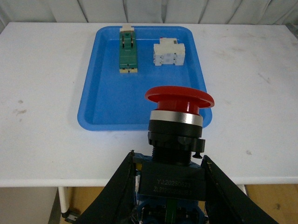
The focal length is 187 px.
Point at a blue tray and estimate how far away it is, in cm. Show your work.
Location: (105, 100)
Endpoints: (86, 78), (203, 78)
Span in pixels = 203 − 86 = 117 px
Real span ≈ 26.1 cm
Distance from the camera = focal length × real span / span in pixels = 187 × 26.1 / 117 = 41.7 cm
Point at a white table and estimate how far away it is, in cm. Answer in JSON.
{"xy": [42, 116], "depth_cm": 39.1}
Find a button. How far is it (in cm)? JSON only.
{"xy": [178, 126], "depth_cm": 8.6}
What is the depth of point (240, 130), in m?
0.381
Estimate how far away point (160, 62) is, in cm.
46.9
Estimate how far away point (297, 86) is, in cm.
45.2
